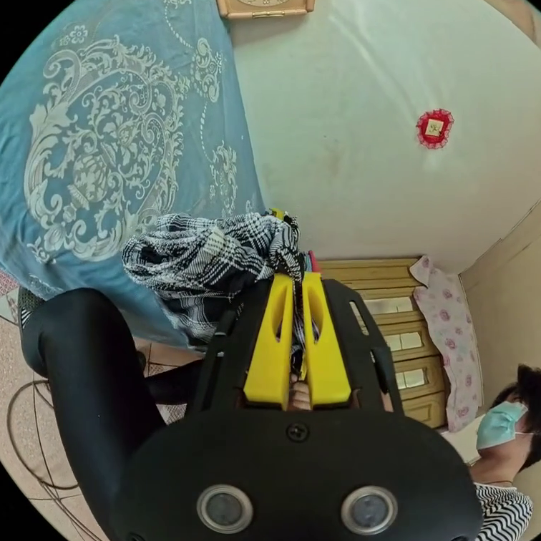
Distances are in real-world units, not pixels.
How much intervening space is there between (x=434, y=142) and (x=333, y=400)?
175.5cm

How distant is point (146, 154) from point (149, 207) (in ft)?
0.40

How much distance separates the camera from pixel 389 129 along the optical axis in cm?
101.2

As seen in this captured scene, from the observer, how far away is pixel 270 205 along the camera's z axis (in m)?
1.74

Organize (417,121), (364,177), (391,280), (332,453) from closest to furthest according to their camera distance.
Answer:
(332,453) < (417,121) < (364,177) < (391,280)

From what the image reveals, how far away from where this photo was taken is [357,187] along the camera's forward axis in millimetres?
1479

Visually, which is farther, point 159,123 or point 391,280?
point 391,280

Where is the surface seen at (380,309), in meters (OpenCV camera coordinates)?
(1.254, 0.444, 2.075)

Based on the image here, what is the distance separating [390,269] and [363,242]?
0.53 m

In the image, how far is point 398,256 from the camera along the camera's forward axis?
2.21 m

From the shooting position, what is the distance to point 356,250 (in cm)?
223.5

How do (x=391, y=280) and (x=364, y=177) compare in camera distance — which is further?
(x=391, y=280)

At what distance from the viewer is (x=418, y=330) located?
73.55 inches

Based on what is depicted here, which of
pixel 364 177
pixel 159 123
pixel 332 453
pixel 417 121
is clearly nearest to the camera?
pixel 332 453

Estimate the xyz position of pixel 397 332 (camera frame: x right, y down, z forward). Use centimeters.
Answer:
(142.8, 70.1, 193.6)

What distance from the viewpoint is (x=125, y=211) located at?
12.67 inches

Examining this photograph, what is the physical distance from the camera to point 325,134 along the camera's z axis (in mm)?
1146

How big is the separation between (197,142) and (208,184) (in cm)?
16.5

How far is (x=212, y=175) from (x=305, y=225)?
4.412ft

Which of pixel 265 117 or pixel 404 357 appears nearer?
pixel 265 117

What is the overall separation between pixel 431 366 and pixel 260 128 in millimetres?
2829

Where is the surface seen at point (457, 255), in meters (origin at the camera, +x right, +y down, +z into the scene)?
(2.497, -0.237, 1.975)

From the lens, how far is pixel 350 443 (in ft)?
0.13
